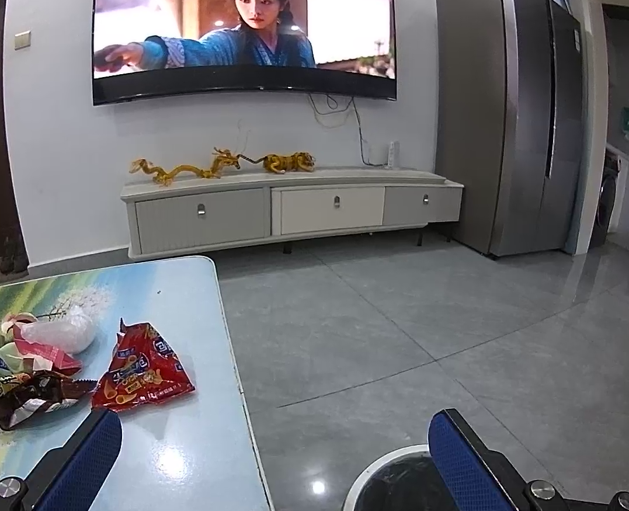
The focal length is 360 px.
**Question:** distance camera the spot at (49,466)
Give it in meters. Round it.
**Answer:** ~0.06 meters

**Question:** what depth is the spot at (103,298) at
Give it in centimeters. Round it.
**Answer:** ~40 centimeters

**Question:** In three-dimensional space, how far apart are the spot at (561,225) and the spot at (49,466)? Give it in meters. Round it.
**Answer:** ~2.77 meters

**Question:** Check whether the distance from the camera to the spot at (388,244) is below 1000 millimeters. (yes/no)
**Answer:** no

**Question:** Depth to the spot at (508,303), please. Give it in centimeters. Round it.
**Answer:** ~144 centimeters

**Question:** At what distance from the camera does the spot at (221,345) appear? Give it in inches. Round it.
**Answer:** ~13 inches

